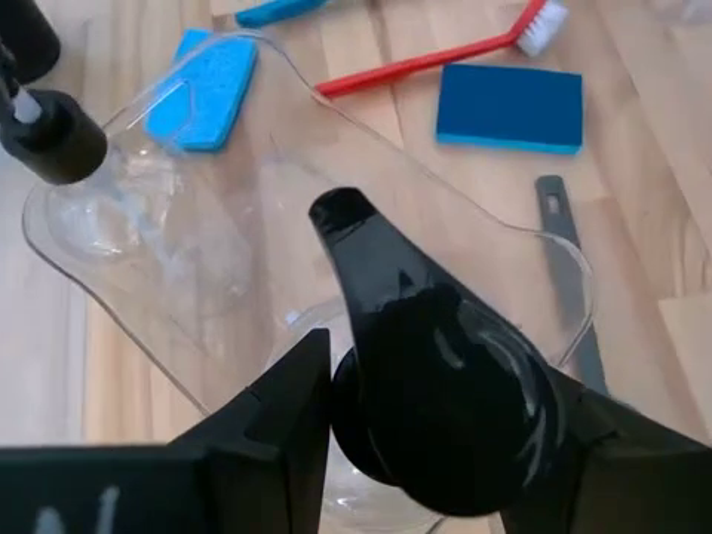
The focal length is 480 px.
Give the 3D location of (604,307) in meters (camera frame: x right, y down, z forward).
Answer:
(0.163, 0.027, 0.311)

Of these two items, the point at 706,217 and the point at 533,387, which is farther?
the point at 706,217

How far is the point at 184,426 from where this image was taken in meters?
0.305

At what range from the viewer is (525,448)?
64 mm

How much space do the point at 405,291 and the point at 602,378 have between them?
0.272 m

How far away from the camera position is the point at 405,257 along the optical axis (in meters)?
0.077

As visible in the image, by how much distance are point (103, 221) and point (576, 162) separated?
311mm

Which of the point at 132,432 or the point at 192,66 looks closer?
the point at 132,432

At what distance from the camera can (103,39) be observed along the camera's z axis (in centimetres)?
42.8

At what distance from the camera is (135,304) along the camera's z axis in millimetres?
337

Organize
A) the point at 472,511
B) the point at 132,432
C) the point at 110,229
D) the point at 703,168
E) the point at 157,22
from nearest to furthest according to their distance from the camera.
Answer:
the point at 472,511, the point at 110,229, the point at 132,432, the point at 703,168, the point at 157,22

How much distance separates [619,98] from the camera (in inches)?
14.40

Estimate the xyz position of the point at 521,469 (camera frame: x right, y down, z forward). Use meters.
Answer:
(0.022, 0.027, 0.063)

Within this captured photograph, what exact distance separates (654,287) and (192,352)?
31.1 cm

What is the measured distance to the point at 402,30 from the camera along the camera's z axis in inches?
15.90

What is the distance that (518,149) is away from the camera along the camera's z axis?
35.4 centimetres

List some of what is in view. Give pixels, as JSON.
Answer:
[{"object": "clear bottle", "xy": [430, 401]}]

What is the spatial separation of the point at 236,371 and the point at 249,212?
0.116 m
